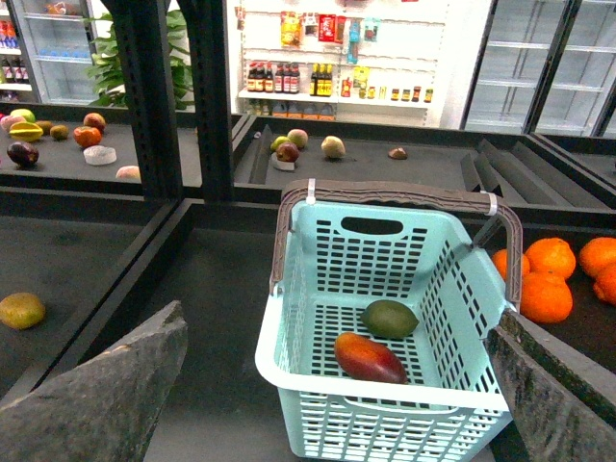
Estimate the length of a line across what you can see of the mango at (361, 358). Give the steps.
Real span: about 10.3 cm
Opposite edges: (335, 349), (405, 374)
Span in the image = sqrt((405 - 335)^2 + (374 - 349)^2) = 74 px
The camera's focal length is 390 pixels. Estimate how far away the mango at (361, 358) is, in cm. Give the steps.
Depth = focal length * real span / span in the image = 390 * 10.3 / 74 = 54.3 cm
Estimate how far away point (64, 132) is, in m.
1.445
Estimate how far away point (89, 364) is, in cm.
7.2
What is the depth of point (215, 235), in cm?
93.5
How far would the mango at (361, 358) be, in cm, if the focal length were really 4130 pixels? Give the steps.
Depth = focal length * real span / span in the image = 4130 * 10.3 / 74 = 574.9 cm
